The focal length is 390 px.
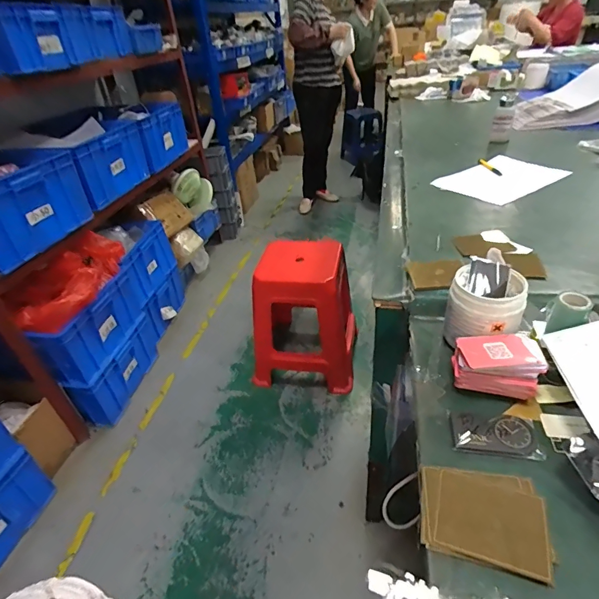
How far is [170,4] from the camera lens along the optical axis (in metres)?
1.858

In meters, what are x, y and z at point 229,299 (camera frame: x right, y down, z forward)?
(-0.380, -0.001, 2.109)

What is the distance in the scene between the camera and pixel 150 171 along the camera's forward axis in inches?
69.24

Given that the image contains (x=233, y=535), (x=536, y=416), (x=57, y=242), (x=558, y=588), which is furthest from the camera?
(x=57, y=242)

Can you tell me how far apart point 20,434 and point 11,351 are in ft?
0.906

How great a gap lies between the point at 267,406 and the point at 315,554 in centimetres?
49.1

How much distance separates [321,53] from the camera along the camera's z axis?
7.446 feet

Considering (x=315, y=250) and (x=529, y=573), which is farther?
(x=315, y=250)

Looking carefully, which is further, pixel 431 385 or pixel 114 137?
pixel 114 137

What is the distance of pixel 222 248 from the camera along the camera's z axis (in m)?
2.509

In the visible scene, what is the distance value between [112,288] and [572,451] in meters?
1.412

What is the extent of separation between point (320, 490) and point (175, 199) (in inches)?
62.32

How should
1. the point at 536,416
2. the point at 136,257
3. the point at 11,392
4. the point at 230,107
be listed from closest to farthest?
the point at 536,416 → the point at 11,392 → the point at 136,257 → the point at 230,107

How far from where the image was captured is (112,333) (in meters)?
1.426

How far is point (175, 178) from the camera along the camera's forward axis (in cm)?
229.6

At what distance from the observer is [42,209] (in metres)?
1.183

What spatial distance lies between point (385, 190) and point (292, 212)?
6.301 feet

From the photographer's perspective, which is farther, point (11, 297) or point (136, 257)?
point (136, 257)

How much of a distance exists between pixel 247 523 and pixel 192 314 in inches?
45.90

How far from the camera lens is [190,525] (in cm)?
113.4

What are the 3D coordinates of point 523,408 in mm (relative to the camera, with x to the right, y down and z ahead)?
(273, 133, 475)

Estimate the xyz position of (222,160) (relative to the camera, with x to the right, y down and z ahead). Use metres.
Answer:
(-0.475, -0.853, 2.389)

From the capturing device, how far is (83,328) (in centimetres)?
125.8
